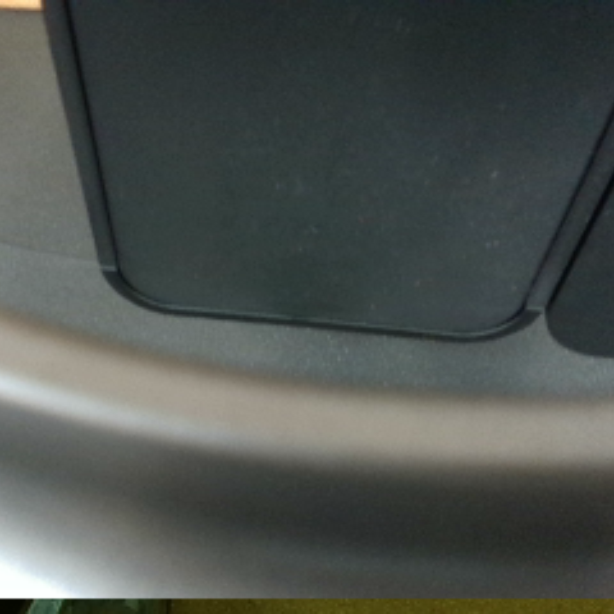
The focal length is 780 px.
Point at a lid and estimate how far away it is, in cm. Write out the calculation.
Position in the image: (321, 154)
Endpoints: (101, 167), (584, 167)
Apparent size = 584 - 101 = 483 px
Real size ~ 10.8 cm
Distance = focal length * real size / apparent size = 780 * 10.8 / 483 = 17.4 cm
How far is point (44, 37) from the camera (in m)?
0.48
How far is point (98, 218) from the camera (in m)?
0.20
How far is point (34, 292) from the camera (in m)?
0.36
